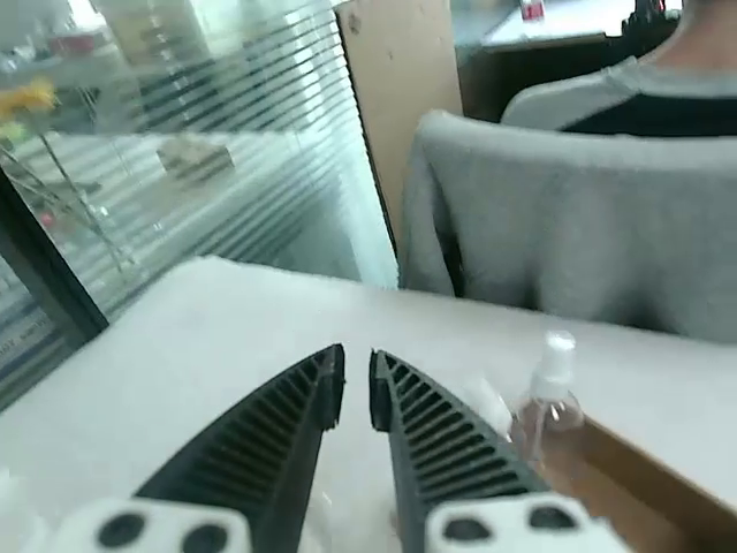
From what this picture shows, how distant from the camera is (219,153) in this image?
74.5 centimetres

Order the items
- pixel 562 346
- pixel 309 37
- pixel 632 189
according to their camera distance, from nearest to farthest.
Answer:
pixel 562 346, pixel 632 189, pixel 309 37

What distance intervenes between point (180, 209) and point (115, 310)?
15.4cm

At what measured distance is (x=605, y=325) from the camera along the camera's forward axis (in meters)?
0.50

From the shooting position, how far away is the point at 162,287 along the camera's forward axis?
0.68m

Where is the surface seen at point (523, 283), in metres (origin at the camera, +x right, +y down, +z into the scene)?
(0.162, 0.014, 0.529)

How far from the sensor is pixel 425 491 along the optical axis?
84mm

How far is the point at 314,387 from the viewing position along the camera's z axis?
0.372 ft

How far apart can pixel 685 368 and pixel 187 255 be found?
0.60m

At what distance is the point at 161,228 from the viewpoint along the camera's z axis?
2.228 feet

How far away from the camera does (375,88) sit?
79.3 cm

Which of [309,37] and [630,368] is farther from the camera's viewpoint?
[309,37]

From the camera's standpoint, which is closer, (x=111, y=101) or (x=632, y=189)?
(x=632, y=189)

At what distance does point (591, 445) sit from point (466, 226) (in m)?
0.23

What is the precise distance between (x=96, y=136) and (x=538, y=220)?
0.48 m

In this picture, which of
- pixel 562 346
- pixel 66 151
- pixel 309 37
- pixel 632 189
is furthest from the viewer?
pixel 309 37

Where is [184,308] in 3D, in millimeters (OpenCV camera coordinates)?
(-216, 46, 634)

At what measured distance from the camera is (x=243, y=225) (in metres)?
0.81

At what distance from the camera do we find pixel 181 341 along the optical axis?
1.930 feet

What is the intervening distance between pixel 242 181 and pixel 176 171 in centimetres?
11.8

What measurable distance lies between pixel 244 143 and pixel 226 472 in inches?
29.21

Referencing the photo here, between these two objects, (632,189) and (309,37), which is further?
(309,37)

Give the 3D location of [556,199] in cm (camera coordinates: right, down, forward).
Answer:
(16.4, -5.9, 44.3)
